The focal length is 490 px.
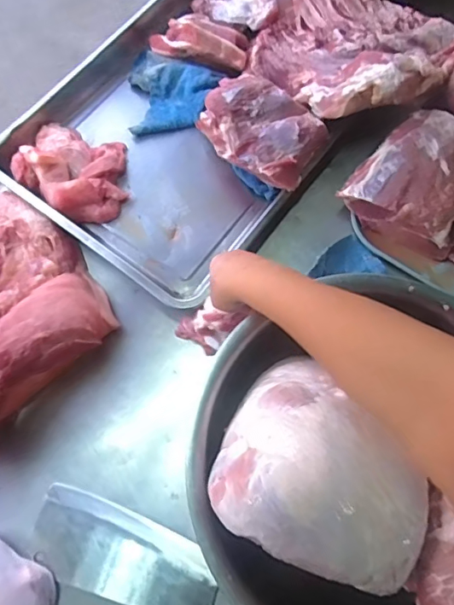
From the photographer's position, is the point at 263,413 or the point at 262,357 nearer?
the point at 263,413

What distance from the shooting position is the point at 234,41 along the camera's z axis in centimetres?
75.1

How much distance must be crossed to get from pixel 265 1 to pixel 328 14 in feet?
0.34

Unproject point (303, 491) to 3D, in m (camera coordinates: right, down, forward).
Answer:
(0.062, 0.151, 0.409)

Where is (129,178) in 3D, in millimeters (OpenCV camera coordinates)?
(-146, -186, 738)

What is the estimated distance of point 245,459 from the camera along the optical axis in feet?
1.43

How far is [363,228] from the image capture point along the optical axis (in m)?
0.70

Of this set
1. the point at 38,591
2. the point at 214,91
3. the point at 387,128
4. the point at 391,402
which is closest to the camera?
the point at 391,402

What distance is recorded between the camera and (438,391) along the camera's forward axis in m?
0.32

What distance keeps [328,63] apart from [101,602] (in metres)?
0.74

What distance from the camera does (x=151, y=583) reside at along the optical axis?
22.74 inches

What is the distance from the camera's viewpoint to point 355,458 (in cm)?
43.4

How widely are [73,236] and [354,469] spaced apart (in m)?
0.46

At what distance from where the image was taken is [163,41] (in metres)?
0.76

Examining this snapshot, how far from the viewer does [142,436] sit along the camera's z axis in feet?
2.09

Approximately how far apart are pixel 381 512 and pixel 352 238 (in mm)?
383

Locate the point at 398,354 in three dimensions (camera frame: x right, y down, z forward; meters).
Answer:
(0.124, 0.037, 0.354)

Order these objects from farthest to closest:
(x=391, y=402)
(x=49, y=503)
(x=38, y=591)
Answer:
1. (x=49, y=503)
2. (x=38, y=591)
3. (x=391, y=402)

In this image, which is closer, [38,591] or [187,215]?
[38,591]

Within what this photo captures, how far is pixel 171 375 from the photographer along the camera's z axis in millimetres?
663

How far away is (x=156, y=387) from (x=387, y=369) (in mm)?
369

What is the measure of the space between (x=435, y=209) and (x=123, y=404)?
47.9 cm
